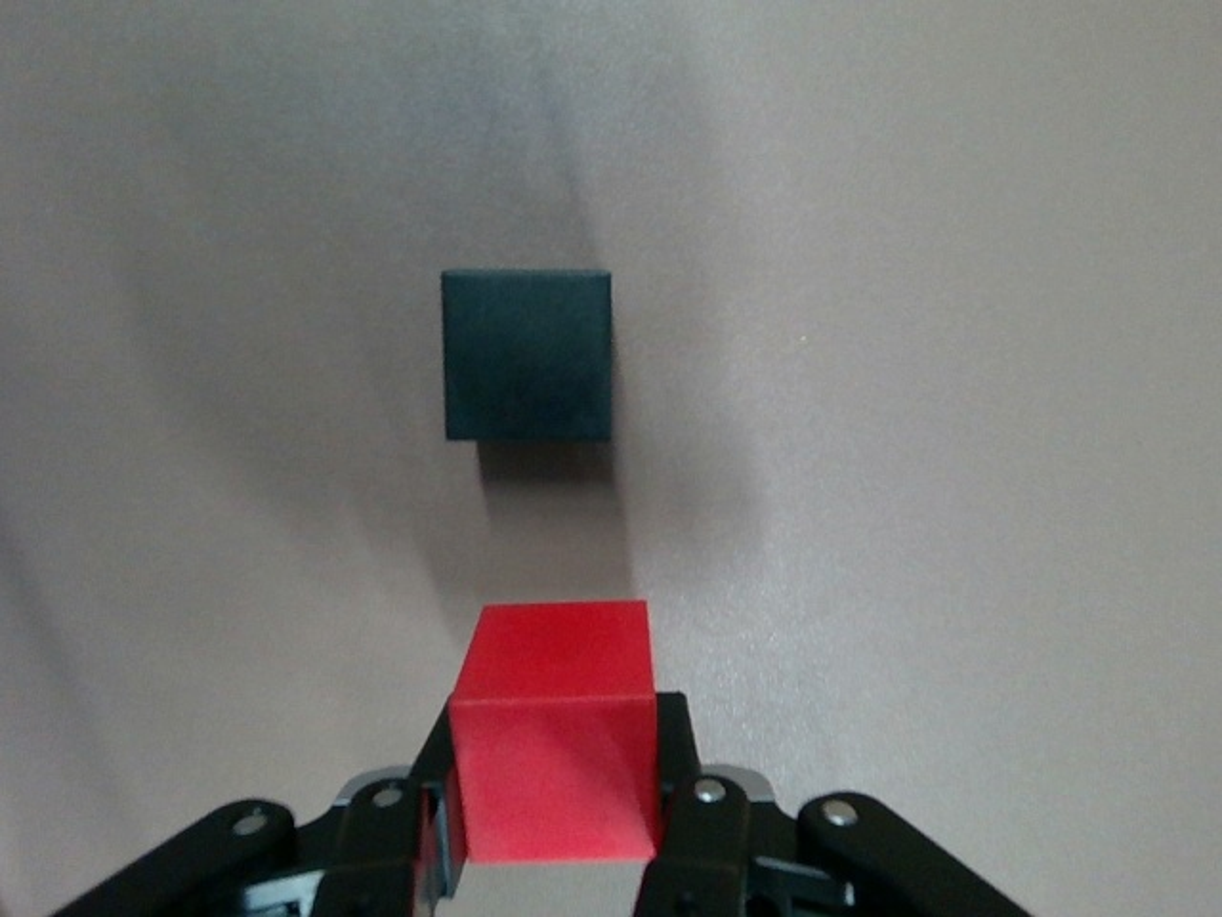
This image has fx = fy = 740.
What's the range from the camera to the red cube at (556,736)?
0.123 m or so.

I'd like to know the width of the matte black cube at (529,356).
I'd put it at 0.034 m.

Set the gripper width for the red cube at (556,736): how wide is it?
That'd be about 0.035 m.

Quick check: how far is the matte black cube at (529,356) from the red cube at (556,736)?
Close to 0.073 m.

Camera distance of the matte black cube at (529,356)?
It's about 0.150 m away.

